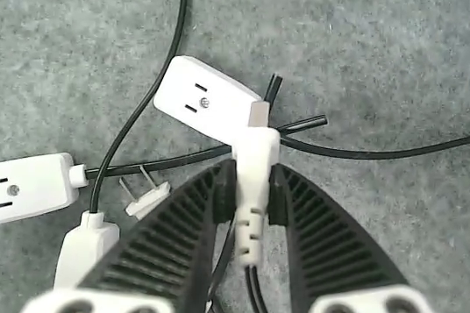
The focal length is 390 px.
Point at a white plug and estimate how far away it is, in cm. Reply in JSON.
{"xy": [37, 185], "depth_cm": 19.8}
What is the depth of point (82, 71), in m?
0.218
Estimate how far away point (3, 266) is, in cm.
21.6
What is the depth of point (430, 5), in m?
0.224
